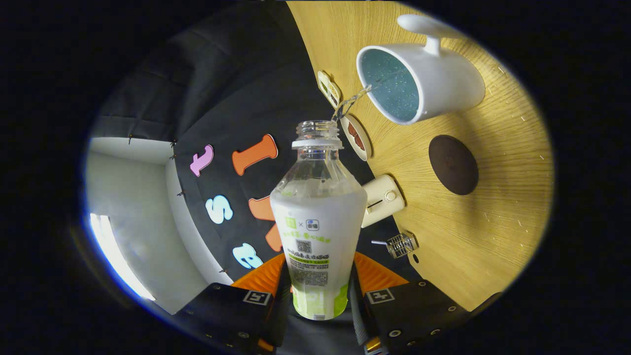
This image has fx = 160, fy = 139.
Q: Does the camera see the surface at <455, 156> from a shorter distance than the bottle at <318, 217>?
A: No
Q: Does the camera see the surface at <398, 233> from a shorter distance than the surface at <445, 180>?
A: No
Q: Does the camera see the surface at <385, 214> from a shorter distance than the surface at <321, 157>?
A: No
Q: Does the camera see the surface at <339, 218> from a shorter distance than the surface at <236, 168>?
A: Yes
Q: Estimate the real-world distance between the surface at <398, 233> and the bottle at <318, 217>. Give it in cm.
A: 81.2 cm
